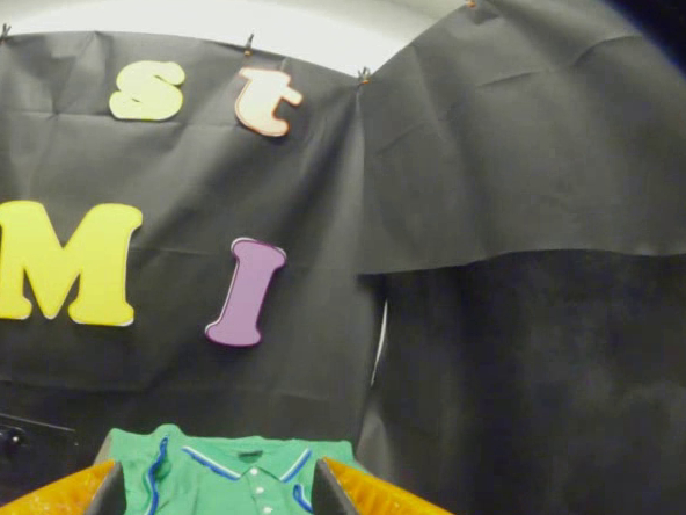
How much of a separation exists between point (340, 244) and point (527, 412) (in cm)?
62.8

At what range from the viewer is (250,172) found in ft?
2.990

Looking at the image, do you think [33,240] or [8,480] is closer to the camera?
[8,480]

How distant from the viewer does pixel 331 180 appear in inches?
40.02

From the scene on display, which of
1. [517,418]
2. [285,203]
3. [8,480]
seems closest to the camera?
[8,480]

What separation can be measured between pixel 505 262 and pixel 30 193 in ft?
3.318

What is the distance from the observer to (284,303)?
904 mm

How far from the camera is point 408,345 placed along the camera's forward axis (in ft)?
2.755

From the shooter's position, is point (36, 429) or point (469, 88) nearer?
point (36, 429)

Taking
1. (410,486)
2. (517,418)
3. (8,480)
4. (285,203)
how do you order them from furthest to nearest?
(285,203)
(410,486)
(517,418)
(8,480)

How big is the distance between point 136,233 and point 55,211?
0.206 metres

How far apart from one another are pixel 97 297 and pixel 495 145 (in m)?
0.906

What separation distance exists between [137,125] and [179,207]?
10.96 inches

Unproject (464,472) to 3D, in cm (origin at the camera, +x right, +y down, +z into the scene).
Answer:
(28.1, 45.1, 59.5)

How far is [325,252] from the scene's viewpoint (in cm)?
94.5

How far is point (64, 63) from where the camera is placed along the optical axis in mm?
675

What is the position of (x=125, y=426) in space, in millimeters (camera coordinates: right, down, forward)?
(-490, 449, 675)

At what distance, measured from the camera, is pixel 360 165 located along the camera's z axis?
1.059 meters

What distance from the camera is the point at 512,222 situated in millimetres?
606

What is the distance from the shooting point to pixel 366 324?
90.3cm

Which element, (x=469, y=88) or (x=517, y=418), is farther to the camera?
(x=469, y=88)

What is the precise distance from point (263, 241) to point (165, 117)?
17.75 inches

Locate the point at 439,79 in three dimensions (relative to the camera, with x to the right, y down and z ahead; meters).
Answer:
(0.281, -0.510, 0.804)
